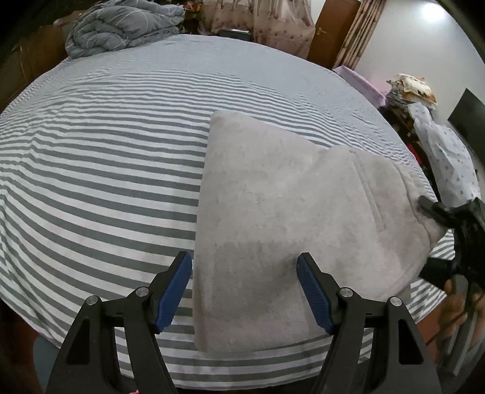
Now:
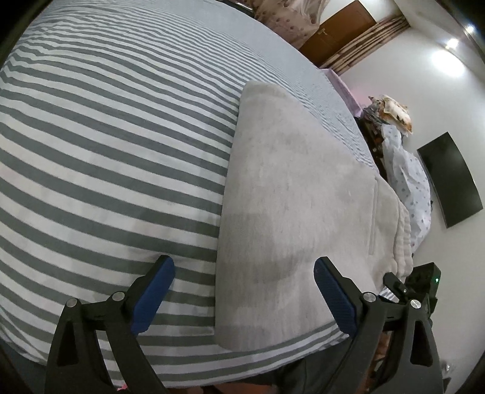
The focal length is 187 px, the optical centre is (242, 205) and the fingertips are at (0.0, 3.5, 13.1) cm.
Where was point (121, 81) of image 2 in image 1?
[124, 150]
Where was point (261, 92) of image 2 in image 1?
[223, 121]
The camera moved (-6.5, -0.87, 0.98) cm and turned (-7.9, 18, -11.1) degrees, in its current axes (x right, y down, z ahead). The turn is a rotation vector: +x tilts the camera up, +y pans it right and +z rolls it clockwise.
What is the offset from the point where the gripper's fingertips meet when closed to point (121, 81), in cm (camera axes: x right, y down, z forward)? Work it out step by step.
Match in image 1: (124, 150)
Lens distortion: large, but it mostly cancels out here
Corrected for the turn = (124, 150) rotated by (7.9, -18, 11.1) degrees = (26, 59)
Disparity in x = 26 − 121 = -95 px
Pixels from centre = 26 − 242 = -216 px
Depth = (focal length × move right − pixels from centre × move ahead) / disparity = (187 × (-6.5) − (-216) × 0.98) / (-95) = (-1215.5 − (-211.68)) / (-95) = -1003.82 / (-95) = 10.6 cm
Right of the camera ≈ -10.2 cm
Down from the camera ≈ -10.5 cm
From the fingertips = (right, down, depth) − fingertips = (-10.2, -10.5, 10.6) − (0.0, 3.5, 13.1) = (-10.2, -14.0, -2.5) cm
Would closing now pinch that exact spot? no
